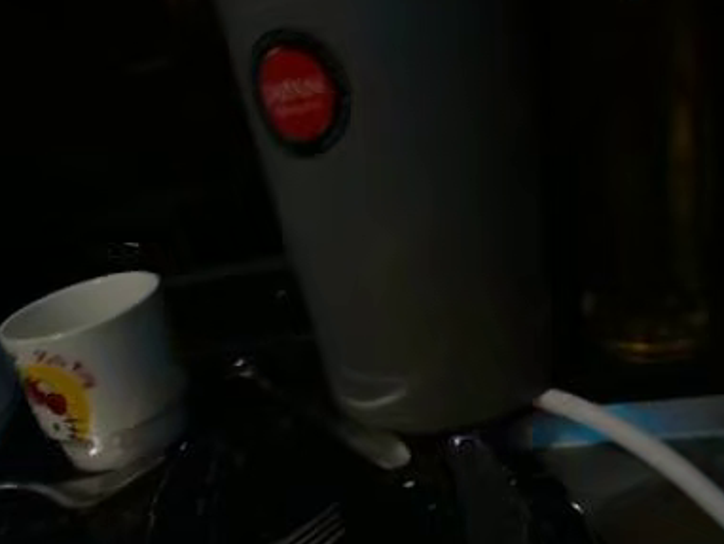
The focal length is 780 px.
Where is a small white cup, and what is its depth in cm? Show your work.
Position in the image: (90, 345)
Edge pixels: (27, 399), (171, 351)
Span in pixels = √((171 - 27)² + (399 - 351)²) = 152 px
Actual span ≈ 7.5 cm
Distance = focal length · actual span / span in pixels = 780 · 7.5 / 152 = 38.5 cm
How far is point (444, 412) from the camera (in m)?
0.344
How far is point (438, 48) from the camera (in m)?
0.277
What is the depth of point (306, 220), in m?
0.324
